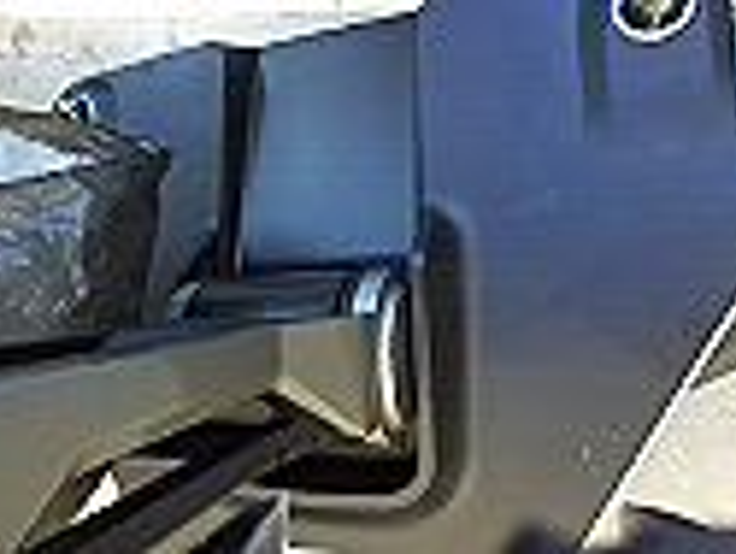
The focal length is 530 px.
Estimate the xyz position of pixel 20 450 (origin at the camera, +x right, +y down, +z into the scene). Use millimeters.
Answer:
(-101, 51, 156)

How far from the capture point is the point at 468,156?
41.7 cm

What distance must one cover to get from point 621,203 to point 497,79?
0.134 m

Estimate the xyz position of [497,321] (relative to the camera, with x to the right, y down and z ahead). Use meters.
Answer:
(0.098, 0.034, 0.402)

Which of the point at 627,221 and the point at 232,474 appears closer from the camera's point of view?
the point at 232,474

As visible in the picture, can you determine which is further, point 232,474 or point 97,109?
point 97,109

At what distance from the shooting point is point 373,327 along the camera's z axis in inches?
12.94

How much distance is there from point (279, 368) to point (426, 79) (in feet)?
0.897

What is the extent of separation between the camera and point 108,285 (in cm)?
32.7

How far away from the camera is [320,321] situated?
293 mm

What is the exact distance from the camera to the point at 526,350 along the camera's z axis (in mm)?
395

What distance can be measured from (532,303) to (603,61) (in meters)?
0.192

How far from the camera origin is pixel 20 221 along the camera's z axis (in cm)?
28.4

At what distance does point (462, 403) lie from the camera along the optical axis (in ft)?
1.315

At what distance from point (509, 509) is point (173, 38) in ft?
2.610

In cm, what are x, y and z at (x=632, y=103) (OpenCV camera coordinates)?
(19.9, -13.0, 39.3)

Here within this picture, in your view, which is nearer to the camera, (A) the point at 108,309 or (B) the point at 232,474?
(B) the point at 232,474

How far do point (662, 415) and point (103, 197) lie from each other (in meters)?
0.372

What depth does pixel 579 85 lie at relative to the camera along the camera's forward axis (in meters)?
0.404

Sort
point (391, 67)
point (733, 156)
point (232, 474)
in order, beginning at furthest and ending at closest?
1. point (391, 67)
2. point (733, 156)
3. point (232, 474)

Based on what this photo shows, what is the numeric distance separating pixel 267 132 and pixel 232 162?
46mm

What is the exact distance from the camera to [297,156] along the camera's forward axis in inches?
20.22

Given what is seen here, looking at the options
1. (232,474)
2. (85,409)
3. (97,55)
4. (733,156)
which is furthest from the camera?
(97,55)
